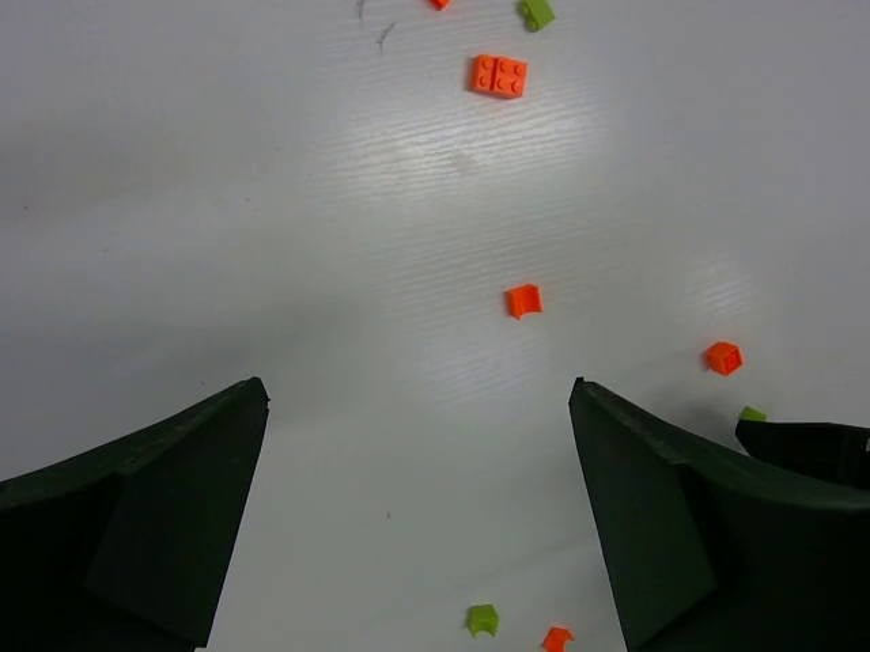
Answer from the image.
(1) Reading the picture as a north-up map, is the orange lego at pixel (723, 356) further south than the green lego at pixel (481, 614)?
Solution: No
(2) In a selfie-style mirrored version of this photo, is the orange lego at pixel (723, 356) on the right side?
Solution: No
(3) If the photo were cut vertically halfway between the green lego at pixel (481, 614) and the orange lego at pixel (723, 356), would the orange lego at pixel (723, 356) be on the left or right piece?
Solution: Right
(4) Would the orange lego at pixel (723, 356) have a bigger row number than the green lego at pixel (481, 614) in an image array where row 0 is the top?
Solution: No
